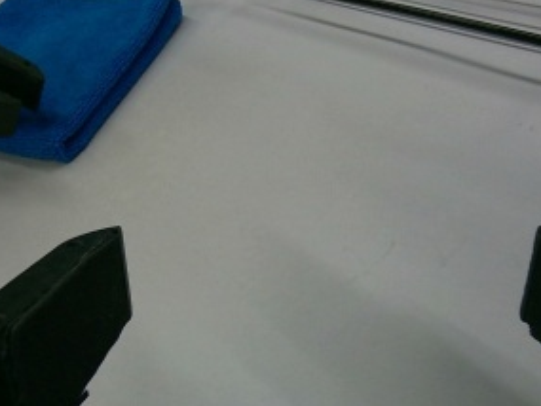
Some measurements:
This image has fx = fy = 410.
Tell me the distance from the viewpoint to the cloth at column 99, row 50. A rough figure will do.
Approx. 267 mm.
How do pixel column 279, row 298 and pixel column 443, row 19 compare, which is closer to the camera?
Pixel column 279, row 298.
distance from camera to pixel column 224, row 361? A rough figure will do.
Approx. 138 mm.
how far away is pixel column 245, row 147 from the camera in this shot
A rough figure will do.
Approx. 200 mm.
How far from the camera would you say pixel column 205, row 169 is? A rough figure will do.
Approx. 198 mm.
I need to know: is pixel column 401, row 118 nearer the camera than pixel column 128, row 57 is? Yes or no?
Yes.
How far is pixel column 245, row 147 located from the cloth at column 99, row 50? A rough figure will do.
Approx. 136 mm.
